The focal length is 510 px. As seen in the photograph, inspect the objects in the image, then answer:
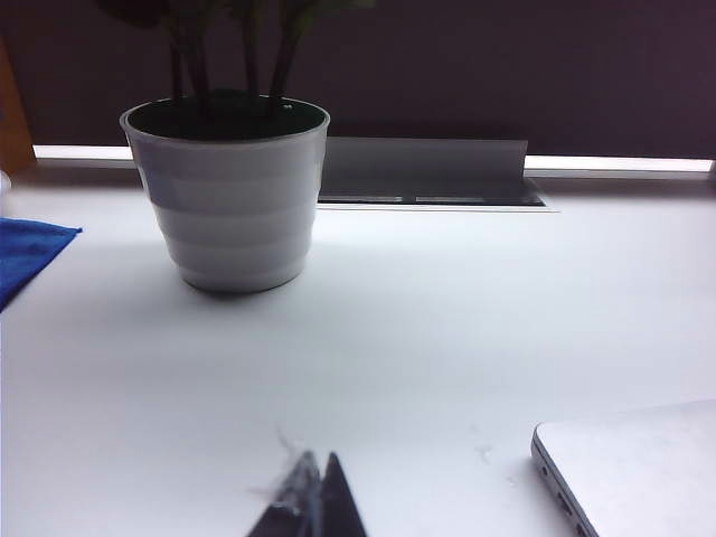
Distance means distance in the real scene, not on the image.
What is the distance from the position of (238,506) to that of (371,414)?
0.094m

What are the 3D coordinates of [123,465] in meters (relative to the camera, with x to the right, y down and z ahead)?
(-0.134, 0.108, 0.281)

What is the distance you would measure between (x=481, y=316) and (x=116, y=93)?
0.560 metres

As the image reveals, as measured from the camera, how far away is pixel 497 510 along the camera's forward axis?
26.2cm

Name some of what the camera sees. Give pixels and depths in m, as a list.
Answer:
- blue cloth [28,252]: 0.476 m

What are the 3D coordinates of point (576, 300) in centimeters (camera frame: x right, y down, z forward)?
(18.0, 2.6, 43.9)

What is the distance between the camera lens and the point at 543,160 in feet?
2.396

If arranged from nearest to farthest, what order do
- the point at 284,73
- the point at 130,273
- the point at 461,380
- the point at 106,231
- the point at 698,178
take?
the point at 461,380, the point at 284,73, the point at 130,273, the point at 106,231, the point at 698,178

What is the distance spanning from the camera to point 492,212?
0.605 meters

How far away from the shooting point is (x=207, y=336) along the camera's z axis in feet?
1.257

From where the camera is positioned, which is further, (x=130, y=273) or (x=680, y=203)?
(x=680, y=203)

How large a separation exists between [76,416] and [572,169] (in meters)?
0.679

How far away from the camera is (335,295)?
0.435 metres

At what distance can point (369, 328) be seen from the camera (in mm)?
397

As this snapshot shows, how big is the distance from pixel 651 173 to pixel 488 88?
0.275 metres

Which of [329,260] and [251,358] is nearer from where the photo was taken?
[251,358]

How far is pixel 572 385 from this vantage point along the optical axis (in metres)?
0.345

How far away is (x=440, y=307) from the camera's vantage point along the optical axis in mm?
425
